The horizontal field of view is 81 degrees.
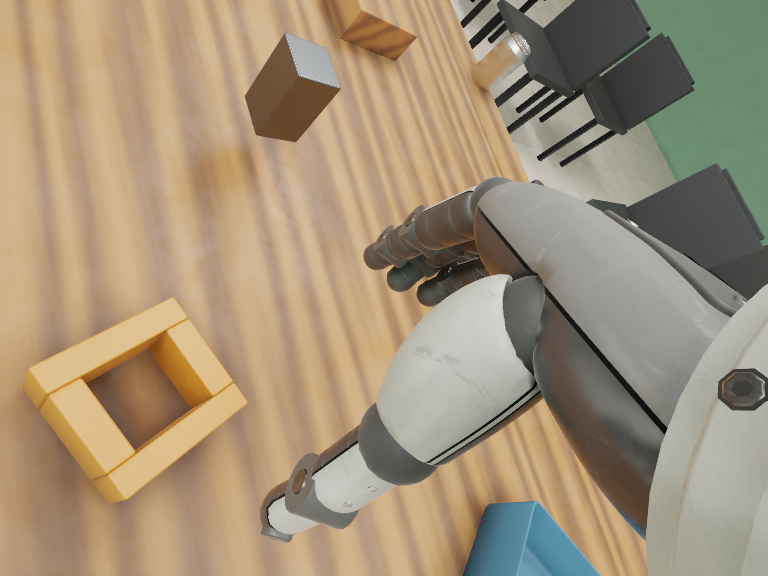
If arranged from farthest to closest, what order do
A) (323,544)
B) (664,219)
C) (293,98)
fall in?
(664,219) → (293,98) → (323,544)

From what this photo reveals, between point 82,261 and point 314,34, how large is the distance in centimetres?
50.4

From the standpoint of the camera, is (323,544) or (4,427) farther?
(323,544)

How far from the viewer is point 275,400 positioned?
41.7 centimetres

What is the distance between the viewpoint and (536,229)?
0.09 meters

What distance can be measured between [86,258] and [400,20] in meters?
0.63

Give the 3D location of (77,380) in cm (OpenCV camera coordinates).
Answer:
(-19.3, 5.8, 28.3)

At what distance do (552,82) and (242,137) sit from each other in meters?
2.34

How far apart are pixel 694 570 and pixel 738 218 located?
257.5cm

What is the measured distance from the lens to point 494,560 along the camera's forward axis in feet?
1.52

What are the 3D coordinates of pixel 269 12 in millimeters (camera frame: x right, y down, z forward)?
(-161, -386, 629)

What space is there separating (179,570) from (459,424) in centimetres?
33.9

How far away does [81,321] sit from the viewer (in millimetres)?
341

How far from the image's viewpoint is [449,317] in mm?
81

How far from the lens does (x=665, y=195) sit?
223.8cm

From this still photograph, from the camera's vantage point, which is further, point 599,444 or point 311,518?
point 311,518

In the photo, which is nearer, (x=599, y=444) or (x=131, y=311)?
(x=599, y=444)

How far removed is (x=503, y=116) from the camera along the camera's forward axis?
3.04 m

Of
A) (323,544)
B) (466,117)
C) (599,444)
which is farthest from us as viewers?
(466,117)

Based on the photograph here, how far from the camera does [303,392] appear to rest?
43.9 cm

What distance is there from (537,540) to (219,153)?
1.881ft

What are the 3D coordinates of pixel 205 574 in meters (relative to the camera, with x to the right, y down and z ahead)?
(-0.131, 0.211, 0.330)

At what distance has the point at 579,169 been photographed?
12.041 ft
